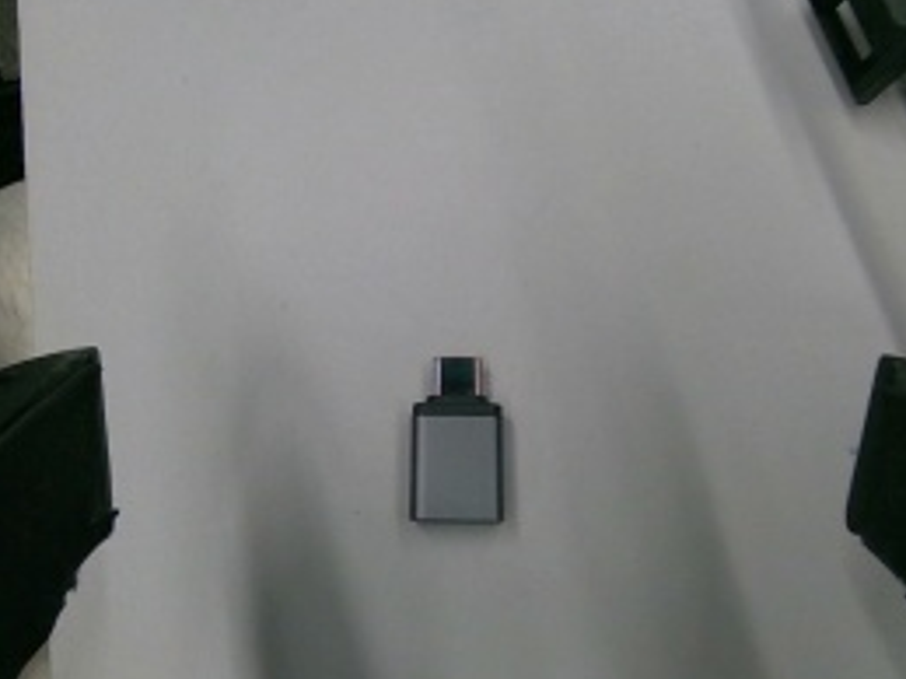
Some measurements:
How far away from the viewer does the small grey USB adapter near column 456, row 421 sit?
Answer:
Approximately 121 mm.
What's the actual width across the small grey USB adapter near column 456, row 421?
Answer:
Approximately 14 mm.
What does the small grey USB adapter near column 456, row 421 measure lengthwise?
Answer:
Approximately 26 mm.
